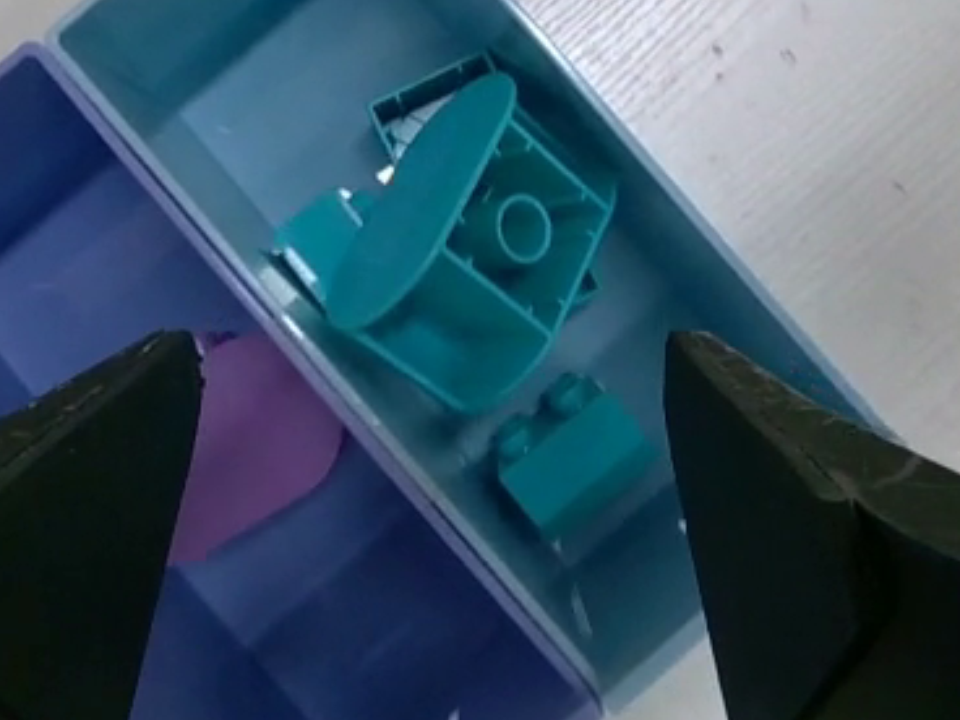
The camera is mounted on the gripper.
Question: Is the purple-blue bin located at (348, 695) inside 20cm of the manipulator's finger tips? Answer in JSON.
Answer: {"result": true}

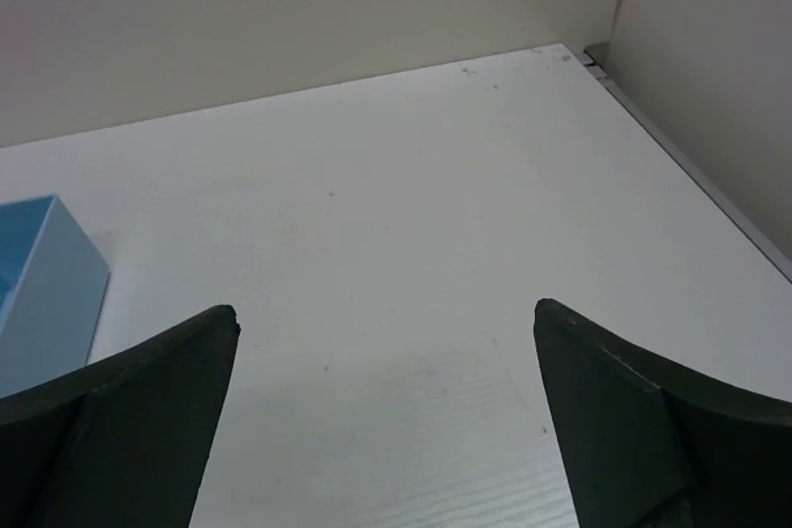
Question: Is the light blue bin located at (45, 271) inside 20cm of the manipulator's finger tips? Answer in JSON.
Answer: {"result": false}

